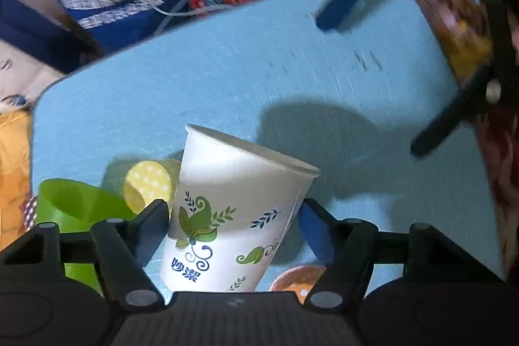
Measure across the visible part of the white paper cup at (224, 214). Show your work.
Actual size ≈ 5.0 cm
Opposite edges: (174, 206), (288, 226)
Apparent size = √((288 - 174)² + (226 - 206)²) = 116 px
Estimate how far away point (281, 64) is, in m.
0.225
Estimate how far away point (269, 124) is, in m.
0.216
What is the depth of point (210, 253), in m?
0.123
